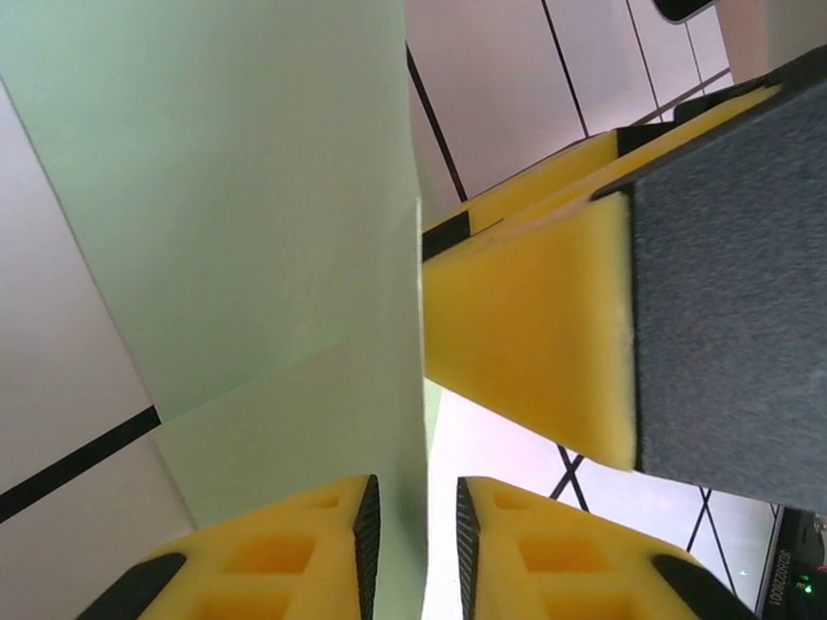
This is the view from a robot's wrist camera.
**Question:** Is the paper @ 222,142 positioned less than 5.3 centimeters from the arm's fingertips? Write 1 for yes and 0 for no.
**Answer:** 0

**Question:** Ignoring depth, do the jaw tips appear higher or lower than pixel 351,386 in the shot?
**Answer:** lower

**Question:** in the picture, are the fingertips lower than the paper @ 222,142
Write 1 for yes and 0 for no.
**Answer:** 1

